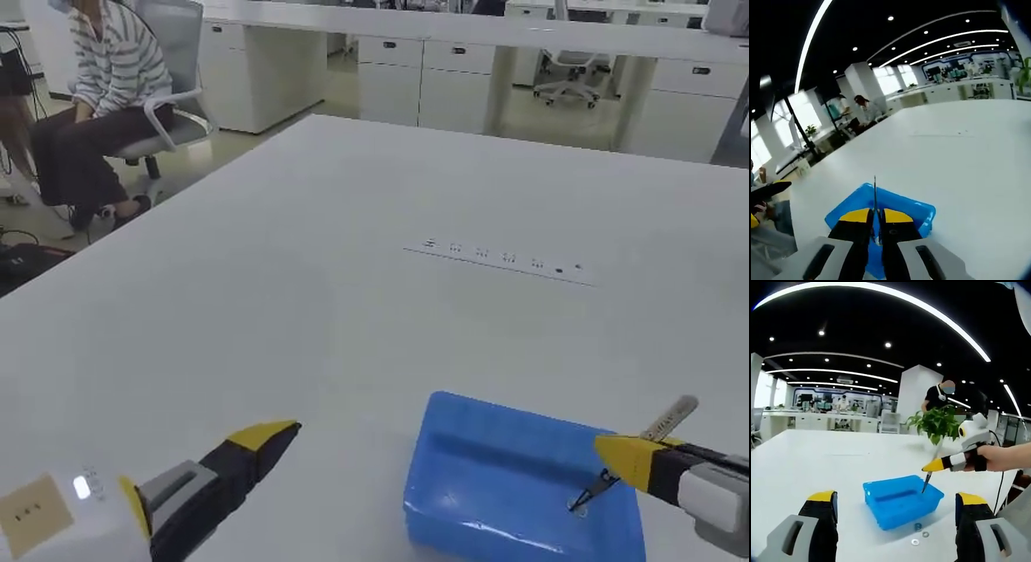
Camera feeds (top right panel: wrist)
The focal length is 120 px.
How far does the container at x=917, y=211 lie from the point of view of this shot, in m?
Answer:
Estimated at 0.163 meters.
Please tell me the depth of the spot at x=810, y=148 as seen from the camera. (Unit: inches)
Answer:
Roughly 30.5 inches.
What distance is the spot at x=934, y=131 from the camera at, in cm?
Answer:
I'd say 49.1 centimeters.
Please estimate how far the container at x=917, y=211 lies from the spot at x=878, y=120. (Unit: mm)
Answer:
It's about 2085 millimeters.
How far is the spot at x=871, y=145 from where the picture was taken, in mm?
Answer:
I'd estimate 598 millimeters.
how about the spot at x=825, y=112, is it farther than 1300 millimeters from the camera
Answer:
yes
